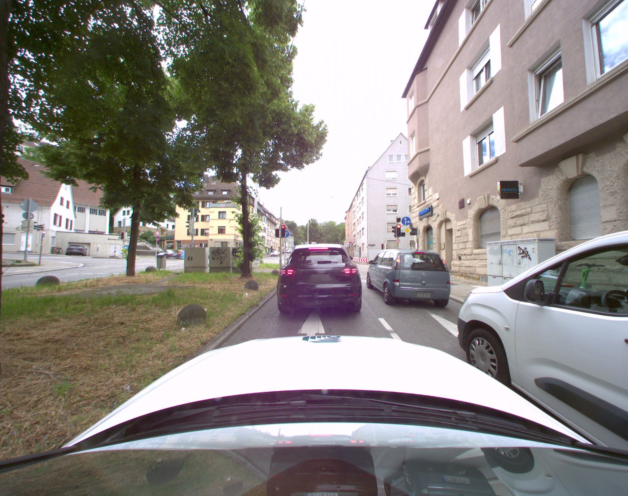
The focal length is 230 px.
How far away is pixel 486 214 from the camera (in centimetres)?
1026

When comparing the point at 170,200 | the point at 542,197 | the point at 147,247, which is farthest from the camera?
the point at 147,247

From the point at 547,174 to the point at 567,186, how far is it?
0.59 metres

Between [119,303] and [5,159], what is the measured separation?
357 centimetres

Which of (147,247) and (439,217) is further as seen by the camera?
(147,247)

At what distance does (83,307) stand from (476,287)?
6.68 m

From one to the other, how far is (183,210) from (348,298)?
862cm

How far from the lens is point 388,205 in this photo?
119ft

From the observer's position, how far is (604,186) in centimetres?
562

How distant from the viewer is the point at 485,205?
9784 millimetres

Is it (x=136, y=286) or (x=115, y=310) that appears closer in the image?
(x=115, y=310)

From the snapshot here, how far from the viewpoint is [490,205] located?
9668 millimetres

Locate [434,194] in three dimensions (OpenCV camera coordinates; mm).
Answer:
(7111, -3178, 14410)

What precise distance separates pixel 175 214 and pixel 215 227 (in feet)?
135

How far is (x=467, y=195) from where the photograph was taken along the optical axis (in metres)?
11.1

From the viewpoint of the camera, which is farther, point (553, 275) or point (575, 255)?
point (553, 275)

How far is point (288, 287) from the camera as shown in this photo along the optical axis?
5001 millimetres

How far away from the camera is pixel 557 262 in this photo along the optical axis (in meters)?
2.00

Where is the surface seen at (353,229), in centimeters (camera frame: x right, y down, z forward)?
(807, -377, 5407)

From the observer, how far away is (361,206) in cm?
4317

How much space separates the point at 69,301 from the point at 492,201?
1335 centimetres

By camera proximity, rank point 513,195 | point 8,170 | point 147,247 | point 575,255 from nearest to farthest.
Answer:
1. point 575,255
2. point 8,170
3. point 513,195
4. point 147,247

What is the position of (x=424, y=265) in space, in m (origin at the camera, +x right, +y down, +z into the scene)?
(3.01, 0.53, 6.64)
